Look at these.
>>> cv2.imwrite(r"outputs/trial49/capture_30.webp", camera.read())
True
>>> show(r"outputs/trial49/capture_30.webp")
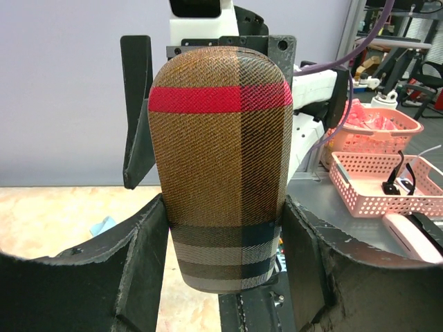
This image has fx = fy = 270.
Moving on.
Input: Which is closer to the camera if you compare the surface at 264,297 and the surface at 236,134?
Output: surface at 236,134
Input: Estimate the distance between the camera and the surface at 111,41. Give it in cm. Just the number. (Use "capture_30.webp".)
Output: 63.4
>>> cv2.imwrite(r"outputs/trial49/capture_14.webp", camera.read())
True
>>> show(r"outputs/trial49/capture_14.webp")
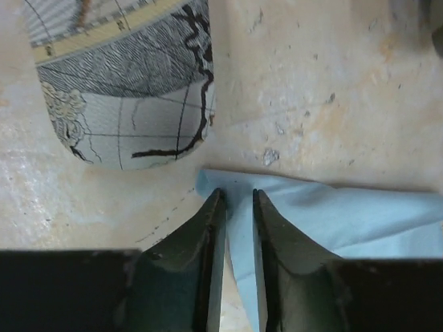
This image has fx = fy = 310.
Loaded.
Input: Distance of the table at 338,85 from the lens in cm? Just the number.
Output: 15.7
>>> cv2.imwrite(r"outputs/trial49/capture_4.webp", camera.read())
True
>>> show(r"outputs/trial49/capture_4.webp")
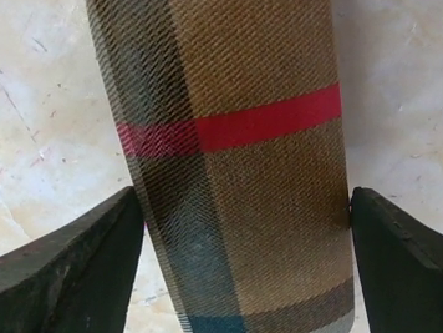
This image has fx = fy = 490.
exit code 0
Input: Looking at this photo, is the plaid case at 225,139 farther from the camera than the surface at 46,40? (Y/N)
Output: N
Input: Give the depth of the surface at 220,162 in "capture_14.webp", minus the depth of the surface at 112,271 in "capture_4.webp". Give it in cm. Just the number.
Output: 3.7
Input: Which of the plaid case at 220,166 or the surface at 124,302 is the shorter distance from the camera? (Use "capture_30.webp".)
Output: surface at 124,302
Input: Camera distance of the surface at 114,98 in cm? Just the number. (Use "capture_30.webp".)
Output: 70.6
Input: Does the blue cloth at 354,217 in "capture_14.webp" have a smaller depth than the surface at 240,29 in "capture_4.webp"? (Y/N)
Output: N
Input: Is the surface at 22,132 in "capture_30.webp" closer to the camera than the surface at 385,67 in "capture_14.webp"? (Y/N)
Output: N
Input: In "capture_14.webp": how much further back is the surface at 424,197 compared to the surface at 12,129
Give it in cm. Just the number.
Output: 4.3
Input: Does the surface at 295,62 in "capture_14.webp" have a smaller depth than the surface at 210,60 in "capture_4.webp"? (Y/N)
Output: N
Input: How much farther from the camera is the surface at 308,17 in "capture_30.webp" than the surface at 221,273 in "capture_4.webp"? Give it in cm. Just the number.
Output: 48.9
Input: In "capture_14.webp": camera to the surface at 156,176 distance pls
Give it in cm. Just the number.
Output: 15.2
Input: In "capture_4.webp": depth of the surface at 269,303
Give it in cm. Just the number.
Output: 14.3
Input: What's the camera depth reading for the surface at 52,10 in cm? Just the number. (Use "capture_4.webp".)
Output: 14.7
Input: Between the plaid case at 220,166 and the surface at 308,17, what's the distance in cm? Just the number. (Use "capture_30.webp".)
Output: 65.6
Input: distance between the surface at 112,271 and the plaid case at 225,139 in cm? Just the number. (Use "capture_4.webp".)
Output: 4.2
